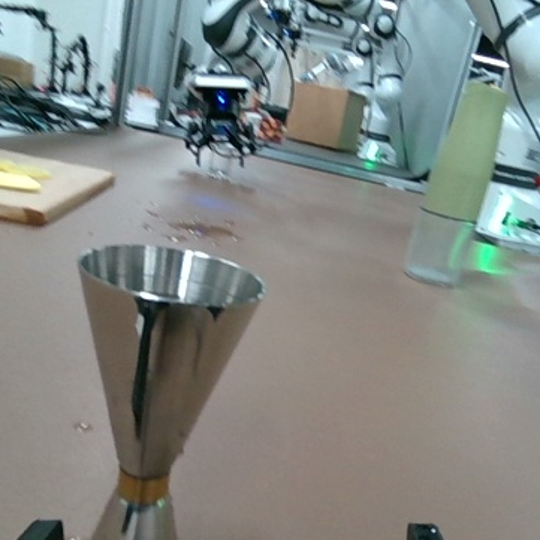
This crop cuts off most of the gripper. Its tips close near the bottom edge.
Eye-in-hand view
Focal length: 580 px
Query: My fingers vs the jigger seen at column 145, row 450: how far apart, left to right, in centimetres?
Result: Approximately 2.4 cm to the left.
